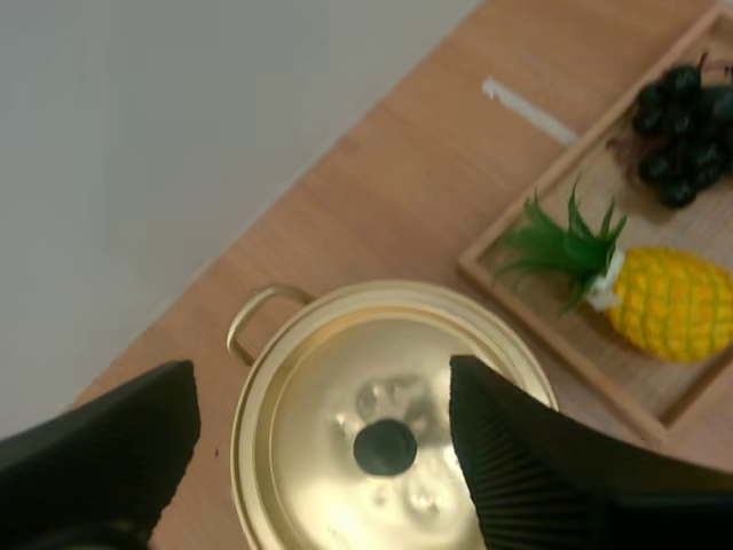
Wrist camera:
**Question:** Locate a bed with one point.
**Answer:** This image doesn't seem to have a bed in it.

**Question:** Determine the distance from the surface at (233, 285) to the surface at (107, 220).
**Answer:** Looks like 11.0cm.

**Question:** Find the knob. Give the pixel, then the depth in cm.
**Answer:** (386, 448), 19.8cm

